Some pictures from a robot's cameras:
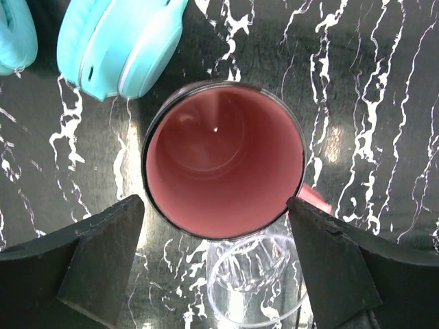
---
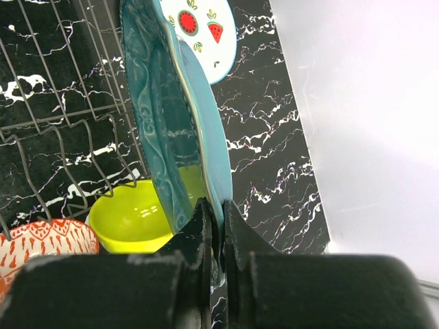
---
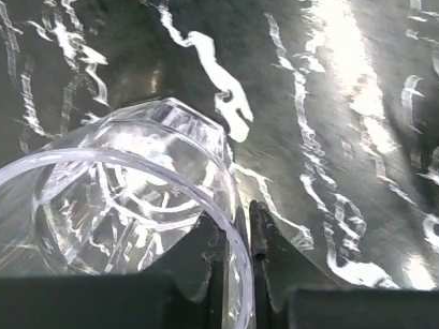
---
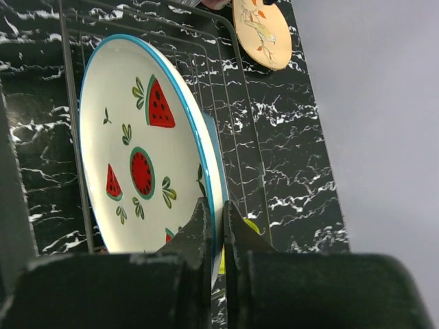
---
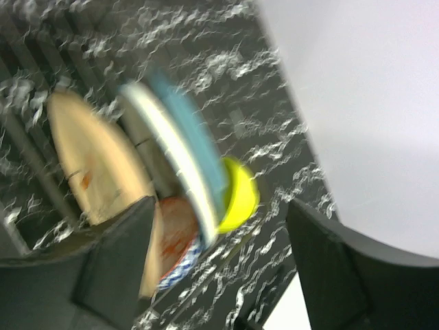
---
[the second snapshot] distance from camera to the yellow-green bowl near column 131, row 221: 31.9 cm.
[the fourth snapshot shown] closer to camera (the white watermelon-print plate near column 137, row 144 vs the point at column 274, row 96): The white watermelon-print plate near column 137, row 144.
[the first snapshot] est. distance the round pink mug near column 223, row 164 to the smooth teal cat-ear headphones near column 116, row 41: 13.9 cm.
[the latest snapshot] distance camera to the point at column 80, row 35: 38.3 cm.
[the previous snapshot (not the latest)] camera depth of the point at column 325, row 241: 69.4 cm.
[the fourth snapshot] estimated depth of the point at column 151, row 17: 47.0 cm.
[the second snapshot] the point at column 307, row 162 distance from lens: 68.8 cm.
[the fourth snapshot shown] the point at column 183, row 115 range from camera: 15.3 cm.
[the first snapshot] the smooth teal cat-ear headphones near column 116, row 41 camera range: 14.9 cm.
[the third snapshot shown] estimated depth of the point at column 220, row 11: 17.8 cm.
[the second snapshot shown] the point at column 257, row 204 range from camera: 55.1 cm.
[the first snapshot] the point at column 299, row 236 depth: 13.1 cm.
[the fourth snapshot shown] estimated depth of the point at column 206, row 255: 7.2 cm.
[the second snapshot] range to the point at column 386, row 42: 48.8 cm.
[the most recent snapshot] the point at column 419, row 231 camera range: 70.2 cm.
